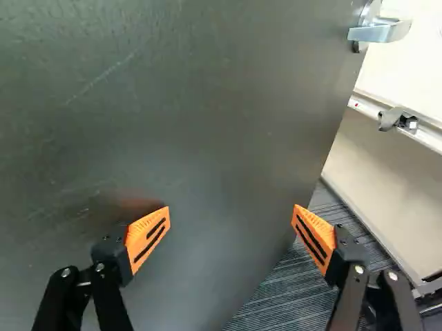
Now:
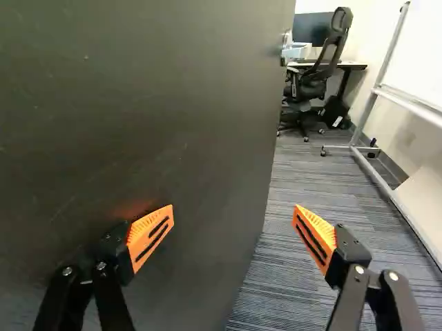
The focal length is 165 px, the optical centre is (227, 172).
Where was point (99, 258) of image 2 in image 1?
on the gripper
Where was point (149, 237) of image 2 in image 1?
on the gripper
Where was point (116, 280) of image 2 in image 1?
on the gripper
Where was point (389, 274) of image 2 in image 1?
on the gripper
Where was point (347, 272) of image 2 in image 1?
on the gripper
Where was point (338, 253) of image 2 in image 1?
on the gripper
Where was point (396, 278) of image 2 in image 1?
on the gripper
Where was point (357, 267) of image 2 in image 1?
on the gripper
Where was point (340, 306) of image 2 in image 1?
on the gripper
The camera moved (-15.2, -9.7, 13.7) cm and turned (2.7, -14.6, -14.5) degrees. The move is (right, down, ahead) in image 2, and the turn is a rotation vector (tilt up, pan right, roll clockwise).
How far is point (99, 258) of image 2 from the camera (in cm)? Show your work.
In image 1: it moves with the camera, so can't triangulate
Depth by eye ≈ 10.5 cm
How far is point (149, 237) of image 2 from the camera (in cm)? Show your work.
In image 1: it moves with the camera, so can't triangulate
Depth by eye ≈ 14.8 cm
